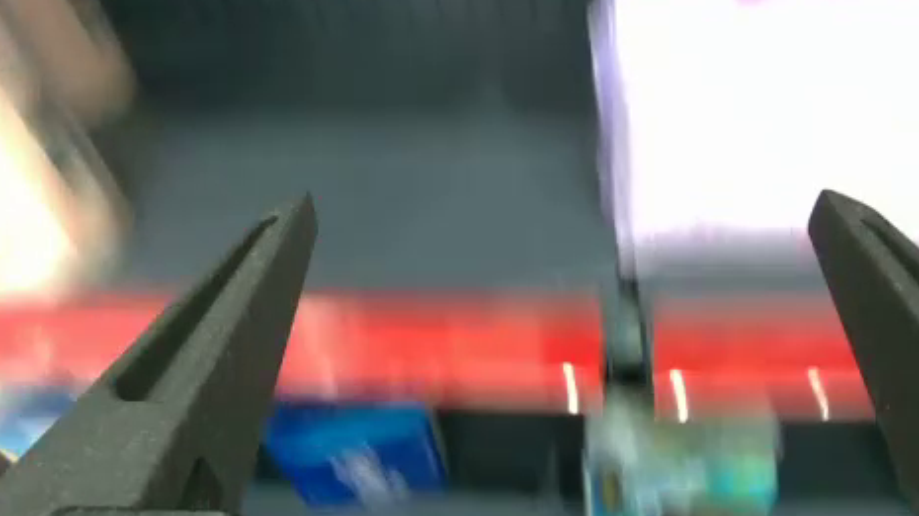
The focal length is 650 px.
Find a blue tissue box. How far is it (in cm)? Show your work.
Position in the image: (356, 453)
Edges: (271, 454), (439, 454)
Span in the image = 439 - 271 = 168 px
Real span: about 15.5 cm
Depth = focal length * real span / span in the image = 650 * 15.5 / 168 = 60.0 cm
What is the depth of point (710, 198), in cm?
27.2
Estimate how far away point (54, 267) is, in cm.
31.1
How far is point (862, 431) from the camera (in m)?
0.677
